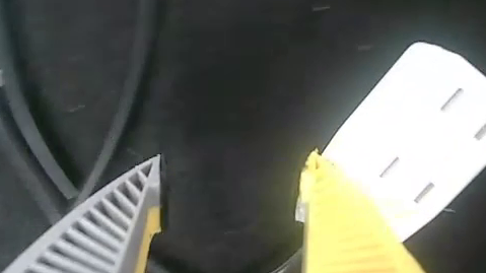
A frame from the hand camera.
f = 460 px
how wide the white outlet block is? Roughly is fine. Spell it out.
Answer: Four centimetres
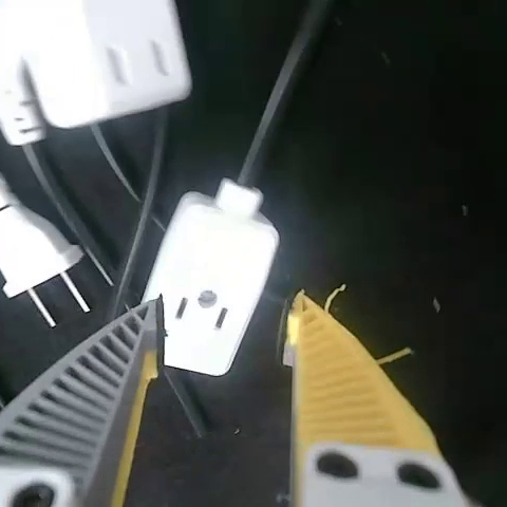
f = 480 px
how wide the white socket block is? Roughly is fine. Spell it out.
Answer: Three centimetres
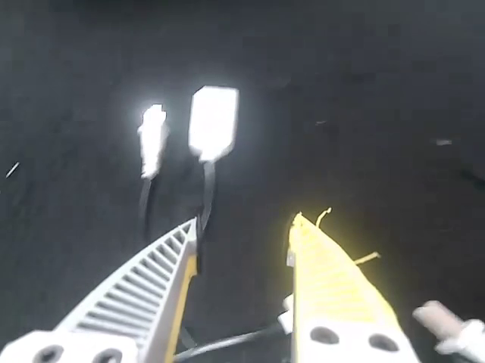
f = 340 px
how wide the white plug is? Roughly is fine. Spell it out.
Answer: Two centimetres
